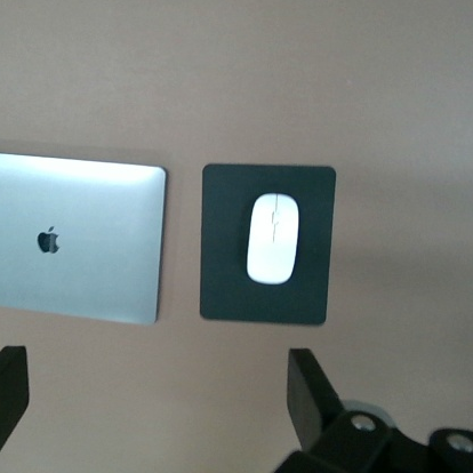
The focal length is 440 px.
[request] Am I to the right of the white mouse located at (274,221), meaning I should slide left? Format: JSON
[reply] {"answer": false}
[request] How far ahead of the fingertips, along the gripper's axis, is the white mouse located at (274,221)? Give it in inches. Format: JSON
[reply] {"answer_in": 15.0}
